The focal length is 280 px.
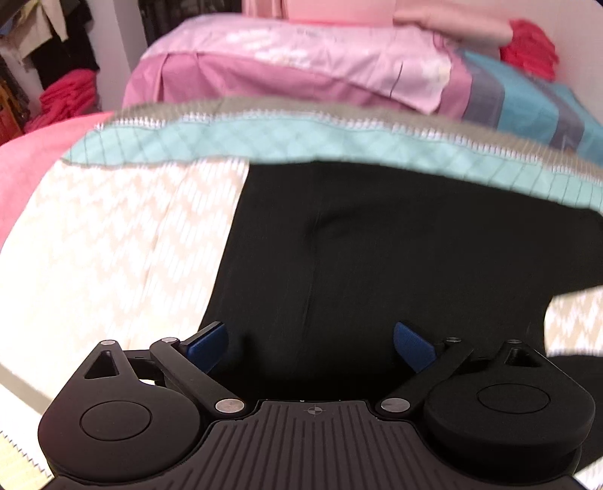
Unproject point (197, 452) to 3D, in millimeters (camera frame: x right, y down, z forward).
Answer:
(-24, 41, 44)

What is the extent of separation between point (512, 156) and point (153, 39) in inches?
79.07

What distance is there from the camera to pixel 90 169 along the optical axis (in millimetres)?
267

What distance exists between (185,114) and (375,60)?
560 millimetres

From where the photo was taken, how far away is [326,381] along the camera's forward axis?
172 millimetres

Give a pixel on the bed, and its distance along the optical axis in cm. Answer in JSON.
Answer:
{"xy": [113, 245], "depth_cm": 22.3}

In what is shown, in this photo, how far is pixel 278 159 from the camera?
27.5 centimetres

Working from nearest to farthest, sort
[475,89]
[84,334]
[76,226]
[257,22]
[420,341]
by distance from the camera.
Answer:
1. [420,341]
2. [84,334]
3. [76,226]
4. [475,89]
5. [257,22]

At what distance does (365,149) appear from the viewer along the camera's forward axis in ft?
0.96

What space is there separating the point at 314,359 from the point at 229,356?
59 mm

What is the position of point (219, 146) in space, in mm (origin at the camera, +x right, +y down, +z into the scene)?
(-100, -119, 281)

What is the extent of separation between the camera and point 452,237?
0.23 m

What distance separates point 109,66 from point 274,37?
1.32m

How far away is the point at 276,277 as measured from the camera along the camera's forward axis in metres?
0.21

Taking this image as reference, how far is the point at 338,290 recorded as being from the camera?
206 mm

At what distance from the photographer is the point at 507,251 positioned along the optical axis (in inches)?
8.69

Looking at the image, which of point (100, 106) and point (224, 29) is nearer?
point (224, 29)

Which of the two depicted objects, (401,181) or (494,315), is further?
(401,181)
